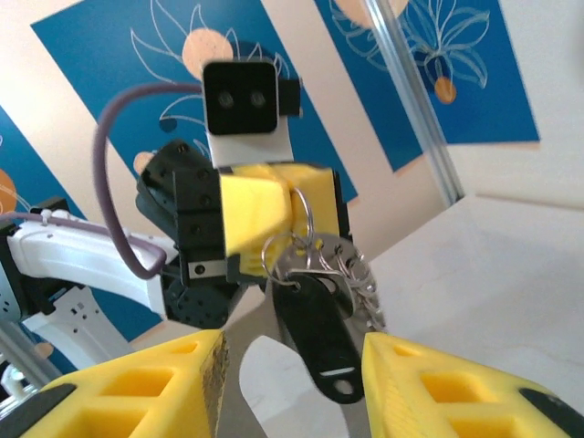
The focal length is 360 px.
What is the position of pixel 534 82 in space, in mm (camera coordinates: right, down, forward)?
(411, -230, 597)

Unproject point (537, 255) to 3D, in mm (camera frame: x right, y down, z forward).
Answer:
(409, 59, 586)

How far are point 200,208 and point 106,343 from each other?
13.54 inches

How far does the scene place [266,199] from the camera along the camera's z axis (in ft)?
0.442

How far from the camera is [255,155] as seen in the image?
0.203 m

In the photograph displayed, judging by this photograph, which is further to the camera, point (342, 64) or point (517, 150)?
point (342, 64)

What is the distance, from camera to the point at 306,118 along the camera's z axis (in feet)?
2.668

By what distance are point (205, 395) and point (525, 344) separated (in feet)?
1.699

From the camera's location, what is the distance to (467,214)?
31.65 inches

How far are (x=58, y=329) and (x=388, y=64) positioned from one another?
0.822m

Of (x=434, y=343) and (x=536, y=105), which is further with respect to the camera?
(x=536, y=105)

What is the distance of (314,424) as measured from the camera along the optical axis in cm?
51.2

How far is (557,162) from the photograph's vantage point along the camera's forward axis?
0.640m

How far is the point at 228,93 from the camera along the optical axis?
19.1 centimetres

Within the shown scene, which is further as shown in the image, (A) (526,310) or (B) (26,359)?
(B) (26,359)

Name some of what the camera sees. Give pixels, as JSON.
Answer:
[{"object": "limp beaded chain", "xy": [367, 294]}, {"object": "keys", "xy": [321, 339]}]

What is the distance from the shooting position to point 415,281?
68.7 cm

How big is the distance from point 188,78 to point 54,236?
0.487 metres
